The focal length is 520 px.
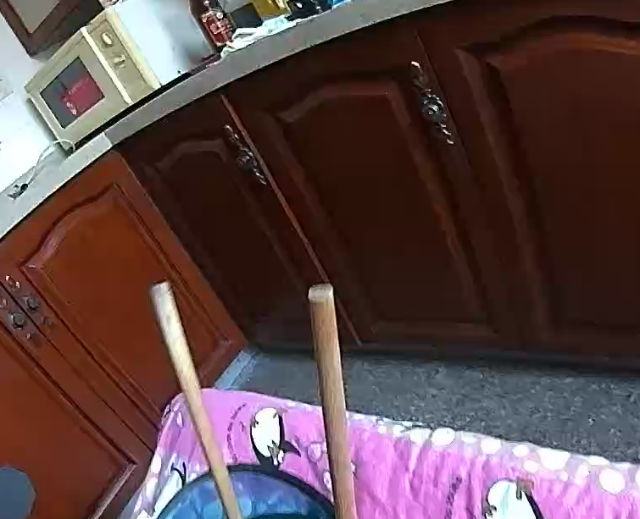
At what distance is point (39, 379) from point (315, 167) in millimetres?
722

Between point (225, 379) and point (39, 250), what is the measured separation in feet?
2.10

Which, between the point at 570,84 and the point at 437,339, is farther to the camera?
the point at 437,339

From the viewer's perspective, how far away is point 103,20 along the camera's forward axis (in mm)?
1207

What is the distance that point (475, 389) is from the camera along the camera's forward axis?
1065 mm

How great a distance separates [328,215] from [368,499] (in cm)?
78.5

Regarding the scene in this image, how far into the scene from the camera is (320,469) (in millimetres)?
318

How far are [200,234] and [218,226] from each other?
7.4 cm

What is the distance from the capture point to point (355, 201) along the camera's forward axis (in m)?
0.98

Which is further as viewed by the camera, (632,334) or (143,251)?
(143,251)

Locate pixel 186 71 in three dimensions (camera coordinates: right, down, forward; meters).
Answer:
(-0.358, -0.542, 1.365)

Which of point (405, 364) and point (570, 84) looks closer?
point (570, 84)

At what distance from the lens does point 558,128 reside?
0.70 meters

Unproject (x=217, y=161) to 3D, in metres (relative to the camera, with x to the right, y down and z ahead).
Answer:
(-0.211, -0.214, 1.082)

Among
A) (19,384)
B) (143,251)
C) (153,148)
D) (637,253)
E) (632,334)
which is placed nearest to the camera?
(637,253)

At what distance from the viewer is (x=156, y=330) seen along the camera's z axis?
49.16 inches

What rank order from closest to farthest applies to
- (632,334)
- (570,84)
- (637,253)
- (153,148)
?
1. (570,84)
2. (637,253)
3. (632,334)
4. (153,148)

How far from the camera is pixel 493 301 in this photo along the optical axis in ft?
3.14

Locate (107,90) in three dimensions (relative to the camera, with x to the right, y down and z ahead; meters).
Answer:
(-0.575, -0.507, 1.331)

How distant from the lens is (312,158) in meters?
0.96

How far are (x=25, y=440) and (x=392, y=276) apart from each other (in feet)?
2.80

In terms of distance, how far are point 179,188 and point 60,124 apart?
0.65 meters

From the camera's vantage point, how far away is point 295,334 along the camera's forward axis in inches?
53.38
